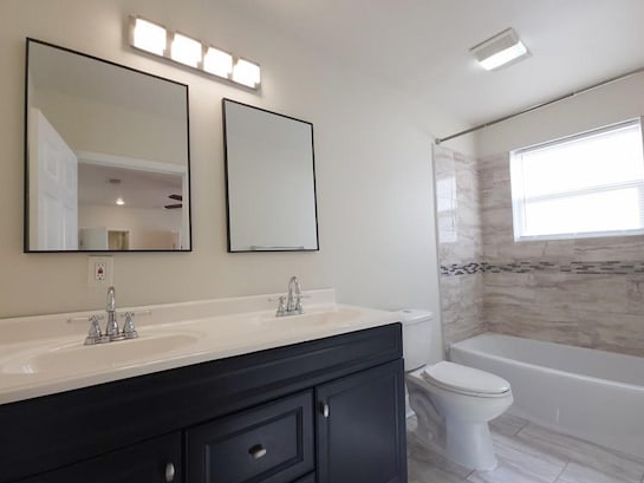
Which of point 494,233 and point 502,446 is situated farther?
point 494,233

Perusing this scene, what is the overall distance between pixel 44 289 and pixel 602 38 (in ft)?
10.0

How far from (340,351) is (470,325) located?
2.04 metres

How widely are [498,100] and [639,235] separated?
4.64ft

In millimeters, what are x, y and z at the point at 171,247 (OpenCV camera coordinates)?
(-636, 26, 1316)

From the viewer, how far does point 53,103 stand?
44.5 inches

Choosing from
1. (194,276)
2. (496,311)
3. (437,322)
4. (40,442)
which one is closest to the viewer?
(40,442)

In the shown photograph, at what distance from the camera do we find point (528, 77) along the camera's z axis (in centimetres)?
223

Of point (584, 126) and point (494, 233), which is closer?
point (584, 126)

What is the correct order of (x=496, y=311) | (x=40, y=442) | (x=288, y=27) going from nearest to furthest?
1. (x=40, y=442)
2. (x=288, y=27)
3. (x=496, y=311)

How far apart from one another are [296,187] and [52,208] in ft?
3.39

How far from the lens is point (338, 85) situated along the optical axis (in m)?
1.97

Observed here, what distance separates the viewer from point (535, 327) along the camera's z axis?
2607 millimetres

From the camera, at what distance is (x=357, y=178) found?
200 cm

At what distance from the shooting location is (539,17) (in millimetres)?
1674

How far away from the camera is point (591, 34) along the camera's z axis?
1.81 metres

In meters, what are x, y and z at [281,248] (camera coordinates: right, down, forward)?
(-0.21, 0.04, 1.63)

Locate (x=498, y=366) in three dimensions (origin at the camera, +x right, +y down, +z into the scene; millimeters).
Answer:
(1238, 882, 2163)

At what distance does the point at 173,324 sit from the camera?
126 cm

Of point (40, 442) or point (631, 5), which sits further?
point (631, 5)

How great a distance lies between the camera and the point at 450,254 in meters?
2.58

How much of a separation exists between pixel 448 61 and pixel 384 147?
65cm

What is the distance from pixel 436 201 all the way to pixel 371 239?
82 centimetres
